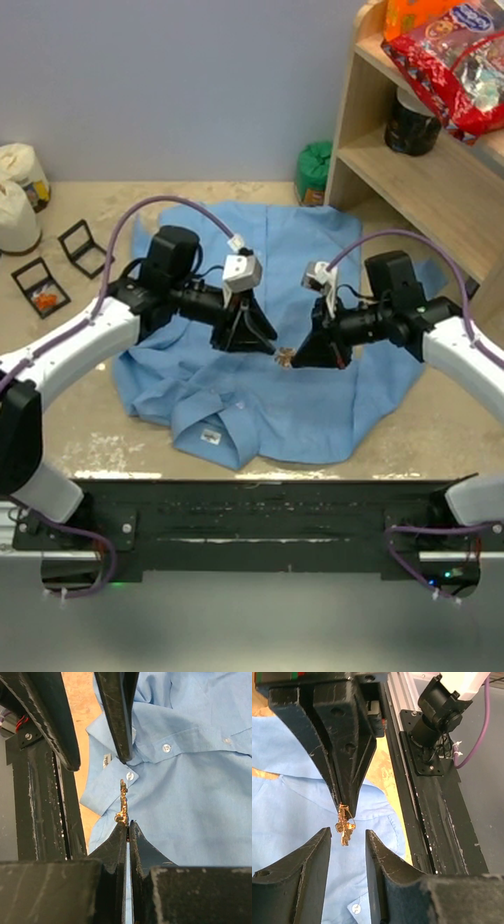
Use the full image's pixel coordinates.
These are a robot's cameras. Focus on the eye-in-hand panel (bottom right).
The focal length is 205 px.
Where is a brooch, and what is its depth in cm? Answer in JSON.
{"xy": [345, 827], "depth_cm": 18.2}
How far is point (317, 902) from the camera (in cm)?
9.8
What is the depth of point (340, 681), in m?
0.109
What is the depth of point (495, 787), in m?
0.489
